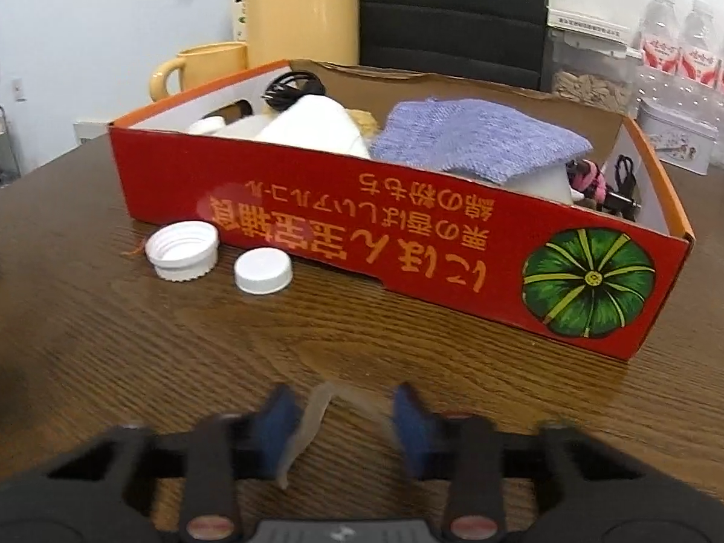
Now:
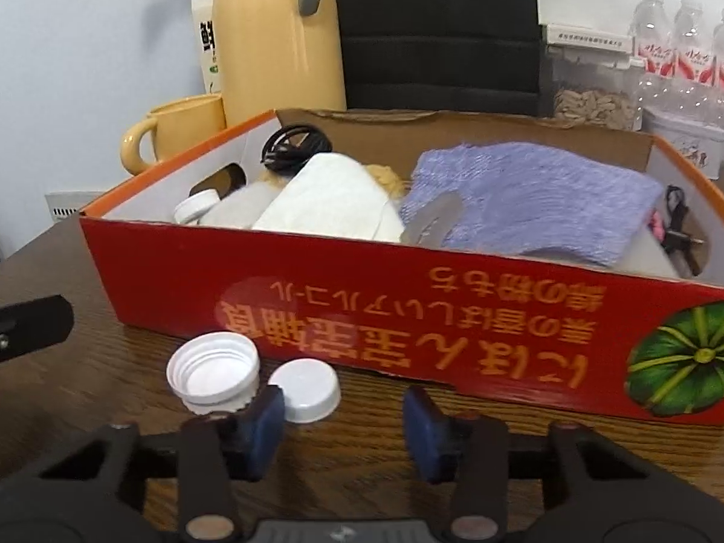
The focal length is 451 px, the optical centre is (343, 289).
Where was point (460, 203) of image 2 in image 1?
[418, 142]
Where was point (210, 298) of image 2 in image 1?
[201, 194]
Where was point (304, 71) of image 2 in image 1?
[320, 28]
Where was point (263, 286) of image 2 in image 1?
[241, 184]
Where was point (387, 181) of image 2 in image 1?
[364, 123]
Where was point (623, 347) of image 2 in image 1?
[516, 258]
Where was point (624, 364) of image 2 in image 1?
[519, 275]
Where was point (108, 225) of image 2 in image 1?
[131, 133]
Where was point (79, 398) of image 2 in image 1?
[87, 269]
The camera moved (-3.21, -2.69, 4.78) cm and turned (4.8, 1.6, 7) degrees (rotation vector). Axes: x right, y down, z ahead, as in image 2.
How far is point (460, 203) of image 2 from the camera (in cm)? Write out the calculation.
Match in image 1: (418, 142)
Lens distortion: too large to triangulate
Depth ~ 22.2 cm
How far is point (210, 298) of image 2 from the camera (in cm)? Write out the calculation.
Match in image 1: (201, 194)
Lens distortion: too large to triangulate
Depth ~ 19.4 cm
